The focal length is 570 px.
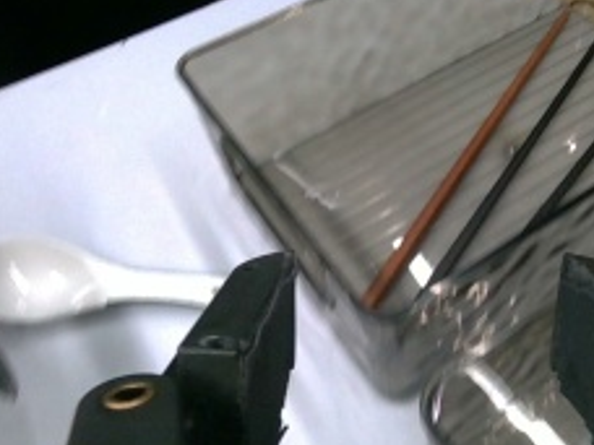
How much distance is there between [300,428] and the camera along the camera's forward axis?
222mm

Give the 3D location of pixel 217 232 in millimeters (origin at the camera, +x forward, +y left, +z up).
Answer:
(288, 38, -5)

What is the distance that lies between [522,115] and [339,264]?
131mm

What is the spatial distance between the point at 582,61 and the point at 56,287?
11.82 inches

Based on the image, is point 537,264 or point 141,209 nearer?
point 537,264

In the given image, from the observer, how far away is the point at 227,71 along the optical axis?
0.868 feet

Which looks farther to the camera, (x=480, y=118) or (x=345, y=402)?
(x=480, y=118)

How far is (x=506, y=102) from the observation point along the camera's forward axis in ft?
0.970

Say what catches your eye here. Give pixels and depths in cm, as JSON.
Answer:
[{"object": "white spoon", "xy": [42, 282], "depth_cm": 27.5}]

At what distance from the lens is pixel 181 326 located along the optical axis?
0.260 metres

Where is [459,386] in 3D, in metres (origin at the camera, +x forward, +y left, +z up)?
(0.147, -0.044, -0.045)

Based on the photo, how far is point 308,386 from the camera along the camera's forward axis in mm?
231

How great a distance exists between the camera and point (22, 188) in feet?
1.090

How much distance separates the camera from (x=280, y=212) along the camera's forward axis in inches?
7.69

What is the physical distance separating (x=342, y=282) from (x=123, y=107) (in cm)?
23.8

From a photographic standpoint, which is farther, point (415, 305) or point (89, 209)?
point (89, 209)

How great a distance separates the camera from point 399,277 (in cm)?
25.2

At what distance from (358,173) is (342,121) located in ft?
0.130
